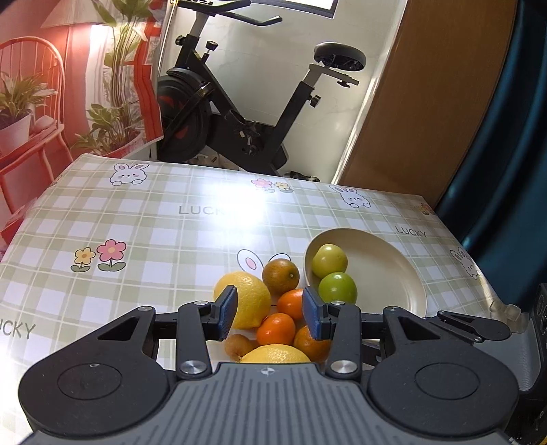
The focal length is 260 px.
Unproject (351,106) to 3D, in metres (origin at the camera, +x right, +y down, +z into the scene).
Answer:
(0.403, -0.602, 1.085)

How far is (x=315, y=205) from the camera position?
1.511 ft

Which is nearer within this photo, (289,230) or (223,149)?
(289,230)

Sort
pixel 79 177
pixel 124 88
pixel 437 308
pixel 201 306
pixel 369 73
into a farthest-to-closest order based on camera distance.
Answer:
1. pixel 369 73
2. pixel 124 88
3. pixel 79 177
4. pixel 437 308
5. pixel 201 306

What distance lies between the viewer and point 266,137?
41.40 inches

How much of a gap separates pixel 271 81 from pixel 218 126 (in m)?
0.373

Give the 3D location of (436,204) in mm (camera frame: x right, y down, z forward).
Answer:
(509, -82, 649)

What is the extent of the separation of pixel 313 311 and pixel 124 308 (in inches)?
8.47

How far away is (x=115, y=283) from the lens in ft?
0.821

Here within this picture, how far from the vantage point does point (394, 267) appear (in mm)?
363

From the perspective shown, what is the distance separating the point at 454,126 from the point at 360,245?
0.479 meters

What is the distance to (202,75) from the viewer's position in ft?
3.109

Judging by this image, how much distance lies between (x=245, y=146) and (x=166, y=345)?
3.259 feet

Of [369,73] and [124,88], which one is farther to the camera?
[369,73]

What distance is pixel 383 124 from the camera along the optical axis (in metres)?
0.587

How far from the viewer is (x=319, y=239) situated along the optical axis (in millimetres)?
353

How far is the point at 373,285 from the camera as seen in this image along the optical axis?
1.101 ft

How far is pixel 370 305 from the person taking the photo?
12.13 inches

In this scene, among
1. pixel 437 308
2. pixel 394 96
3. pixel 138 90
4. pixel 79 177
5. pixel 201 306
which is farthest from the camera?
pixel 138 90

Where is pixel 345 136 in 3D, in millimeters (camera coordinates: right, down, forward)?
(388, -476, 1182)

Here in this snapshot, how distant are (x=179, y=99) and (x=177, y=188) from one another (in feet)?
2.805

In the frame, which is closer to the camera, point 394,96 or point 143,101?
point 394,96

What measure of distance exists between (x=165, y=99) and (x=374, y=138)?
96.0cm
